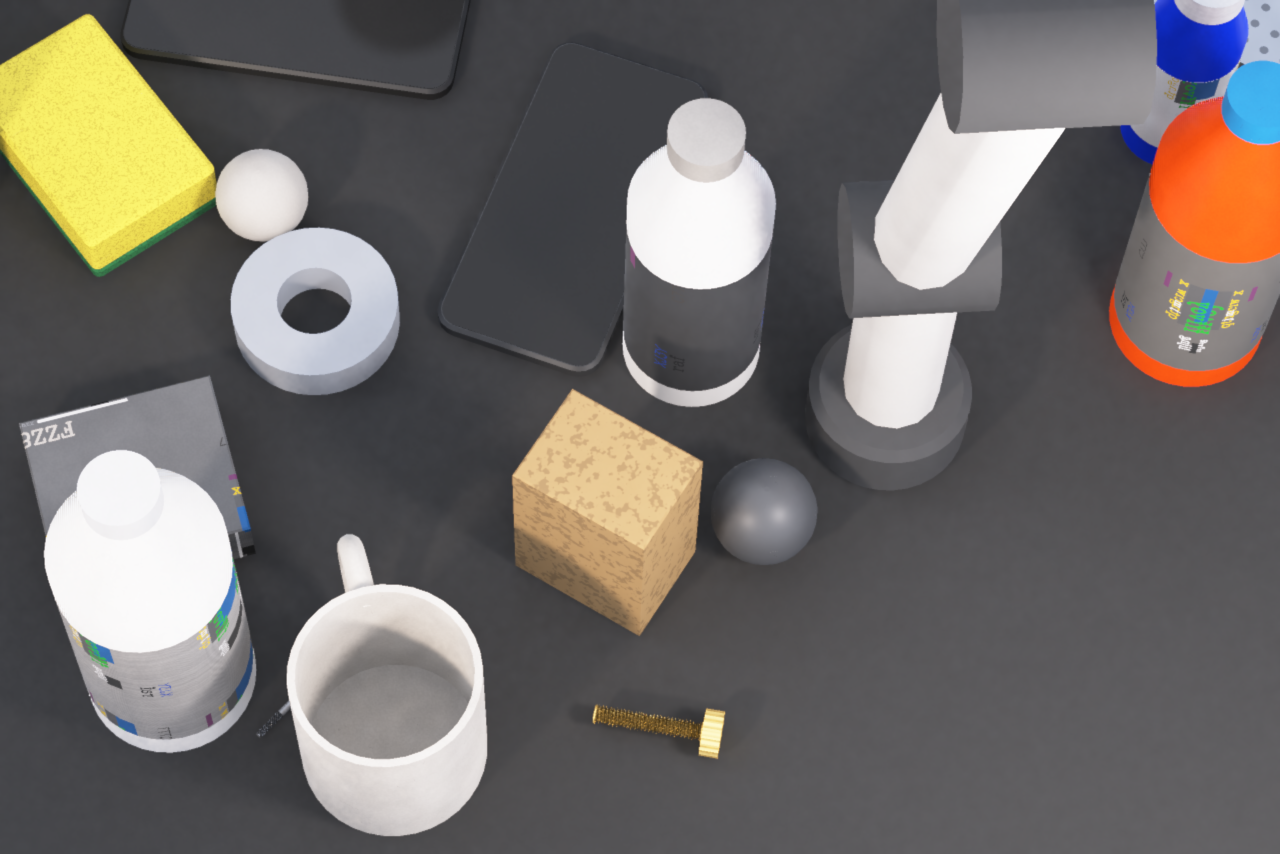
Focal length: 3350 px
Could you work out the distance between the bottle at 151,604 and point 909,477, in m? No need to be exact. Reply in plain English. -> Around 0.3 m.
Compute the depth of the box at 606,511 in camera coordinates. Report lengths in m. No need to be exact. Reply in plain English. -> About 1.3 m from the camera.
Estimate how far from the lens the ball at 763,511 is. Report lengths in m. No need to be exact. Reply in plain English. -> Approximately 1.4 m.
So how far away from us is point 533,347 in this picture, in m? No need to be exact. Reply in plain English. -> Estimated at 1.4 m.
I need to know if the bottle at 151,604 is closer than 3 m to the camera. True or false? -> True
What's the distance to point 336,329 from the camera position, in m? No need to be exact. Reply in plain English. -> Close to 1.4 m.
